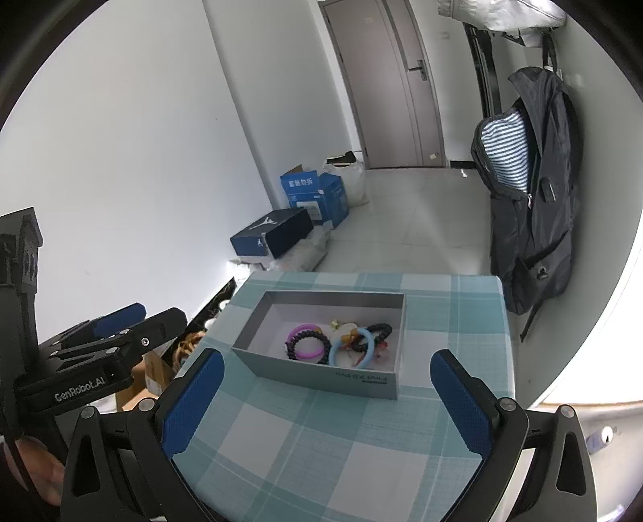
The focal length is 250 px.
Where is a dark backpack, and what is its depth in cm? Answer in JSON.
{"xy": [507, 149], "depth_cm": 27.4}
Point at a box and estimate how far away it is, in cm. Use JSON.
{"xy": [260, 345], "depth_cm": 30.6}
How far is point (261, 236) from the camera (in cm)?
103.8
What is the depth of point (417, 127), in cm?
188.4
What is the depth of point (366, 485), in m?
0.165
